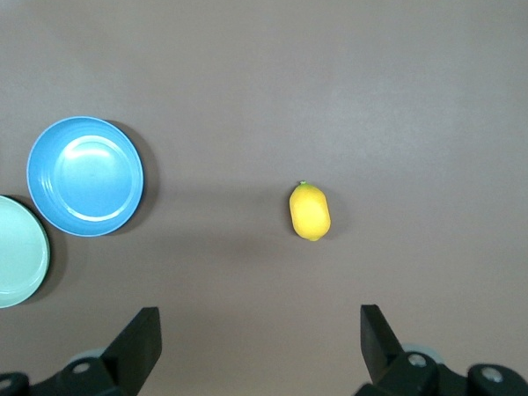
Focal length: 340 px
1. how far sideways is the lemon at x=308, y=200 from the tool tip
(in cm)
Estimate: 5.0 cm to the right.
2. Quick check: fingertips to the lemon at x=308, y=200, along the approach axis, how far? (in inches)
Roughly 13.2 in ahead of the tips.
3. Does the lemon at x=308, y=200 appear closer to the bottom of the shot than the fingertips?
No.
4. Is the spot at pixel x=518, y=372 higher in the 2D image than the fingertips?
No.
